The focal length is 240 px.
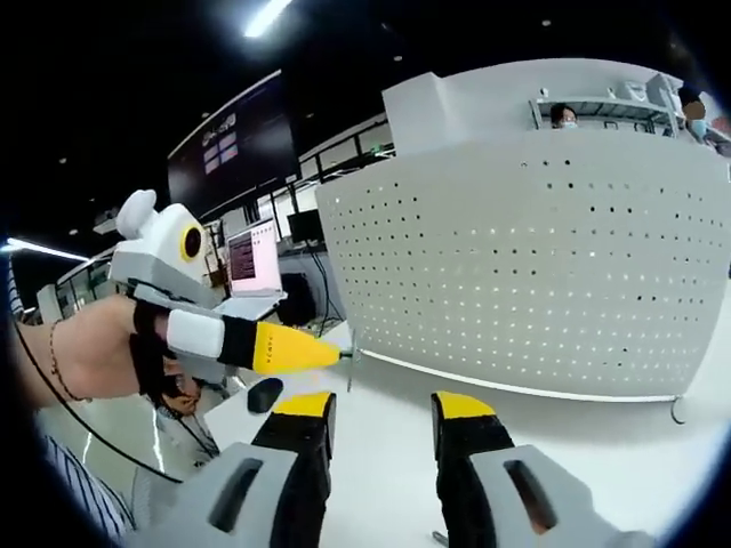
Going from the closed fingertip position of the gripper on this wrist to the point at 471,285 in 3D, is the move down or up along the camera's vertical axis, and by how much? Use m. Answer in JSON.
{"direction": "up", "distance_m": 0.047}

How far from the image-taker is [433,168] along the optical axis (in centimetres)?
28.4

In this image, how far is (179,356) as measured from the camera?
0.098 m

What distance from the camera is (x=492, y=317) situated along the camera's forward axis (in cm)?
30.9

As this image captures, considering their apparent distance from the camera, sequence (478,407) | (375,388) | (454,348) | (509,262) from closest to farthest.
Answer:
(478,407)
(509,262)
(454,348)
(375,388)

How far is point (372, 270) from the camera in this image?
42.0 centimetres

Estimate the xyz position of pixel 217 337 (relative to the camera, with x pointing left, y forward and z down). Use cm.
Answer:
(7.9, 9.6, 2.8)

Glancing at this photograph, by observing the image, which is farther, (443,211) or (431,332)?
(431,332)

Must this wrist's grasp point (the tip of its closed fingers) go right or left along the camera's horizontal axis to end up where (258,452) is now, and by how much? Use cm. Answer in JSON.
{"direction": "left", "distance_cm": 5.0}

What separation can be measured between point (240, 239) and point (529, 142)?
0.868 m

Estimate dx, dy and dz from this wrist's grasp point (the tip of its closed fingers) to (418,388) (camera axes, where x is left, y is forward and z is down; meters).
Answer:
(-0.057, 0.265, 0.137)

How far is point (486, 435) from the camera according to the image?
0.065 m

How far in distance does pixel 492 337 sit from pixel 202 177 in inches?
35.00

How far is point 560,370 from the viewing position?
0.260m

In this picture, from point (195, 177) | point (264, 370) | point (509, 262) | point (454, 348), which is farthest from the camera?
point (195, 177)

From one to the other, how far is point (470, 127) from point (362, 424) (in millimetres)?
2933

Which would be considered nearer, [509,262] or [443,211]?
[509,262]

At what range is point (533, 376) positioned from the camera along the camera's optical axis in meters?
0.292

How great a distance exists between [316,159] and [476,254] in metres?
4.850

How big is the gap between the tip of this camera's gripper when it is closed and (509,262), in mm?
219

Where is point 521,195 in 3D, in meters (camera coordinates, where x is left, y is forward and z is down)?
(-0.161, 0.229, -0.096)

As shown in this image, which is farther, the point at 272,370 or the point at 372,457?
the point at 372,457

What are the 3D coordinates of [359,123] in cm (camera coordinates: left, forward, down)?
(35.5, 349.5, -267.6)

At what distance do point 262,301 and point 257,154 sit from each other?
0.436 metres

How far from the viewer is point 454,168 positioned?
26.8 cm

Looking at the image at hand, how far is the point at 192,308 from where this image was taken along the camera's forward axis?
9.4cm

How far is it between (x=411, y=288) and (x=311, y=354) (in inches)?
10.83
